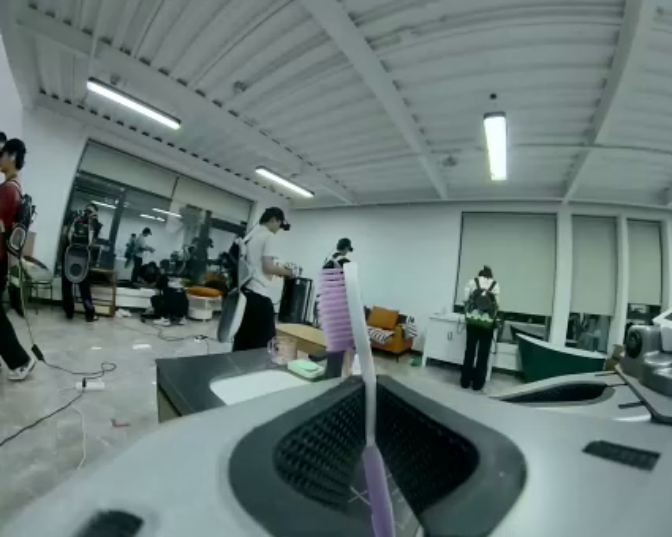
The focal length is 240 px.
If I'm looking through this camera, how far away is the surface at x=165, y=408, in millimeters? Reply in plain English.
The distance from the camera to the surface at x=165, y=408 is 585 millimeters.
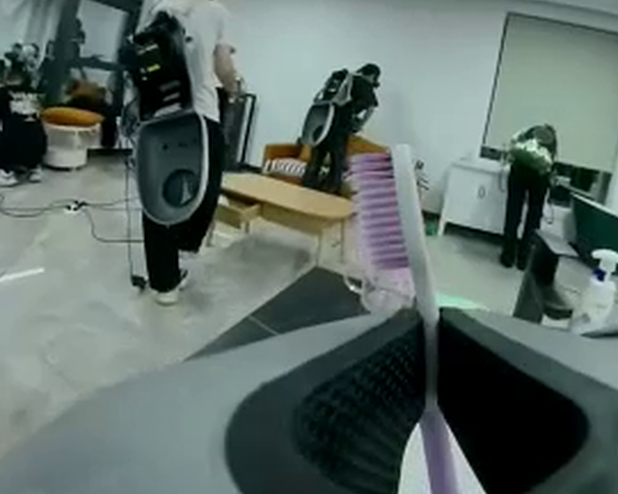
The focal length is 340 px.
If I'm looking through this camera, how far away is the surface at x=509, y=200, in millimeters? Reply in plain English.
The distance from the camera to the surface at x=509, y=200 is 2533 millimeters.
